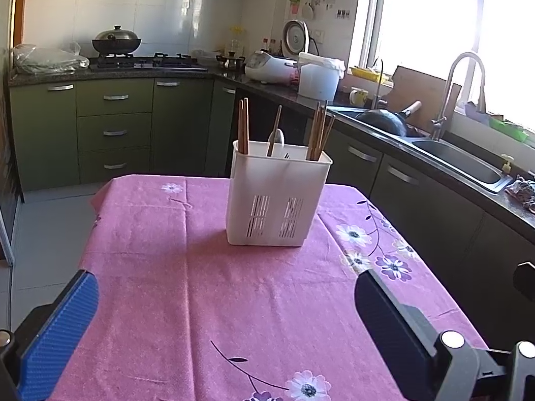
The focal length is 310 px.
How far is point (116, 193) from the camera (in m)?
0.597
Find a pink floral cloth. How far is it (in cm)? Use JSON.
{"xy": [221, 362], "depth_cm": 30.4}
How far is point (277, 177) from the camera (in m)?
0.441
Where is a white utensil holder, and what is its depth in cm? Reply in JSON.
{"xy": [275, 192], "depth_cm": 45.4}
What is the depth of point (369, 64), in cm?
165.4
